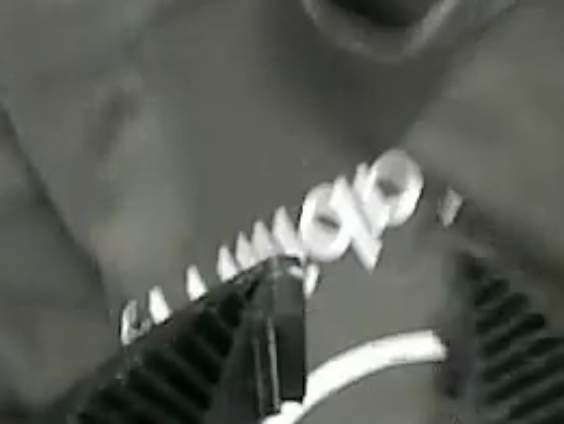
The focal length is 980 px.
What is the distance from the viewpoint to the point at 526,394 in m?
0.10

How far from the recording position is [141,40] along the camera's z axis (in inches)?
7.97

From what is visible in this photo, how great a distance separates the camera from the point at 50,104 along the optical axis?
203mm

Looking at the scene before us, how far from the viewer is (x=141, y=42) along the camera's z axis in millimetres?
202

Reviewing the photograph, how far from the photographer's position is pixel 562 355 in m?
0.10

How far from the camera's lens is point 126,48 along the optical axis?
0.20m

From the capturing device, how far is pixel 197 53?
0.20 m

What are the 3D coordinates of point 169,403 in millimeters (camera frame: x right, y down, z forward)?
(-11, 19, 104)

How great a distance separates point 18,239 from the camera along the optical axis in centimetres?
21.4

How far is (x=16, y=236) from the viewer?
0.701ft
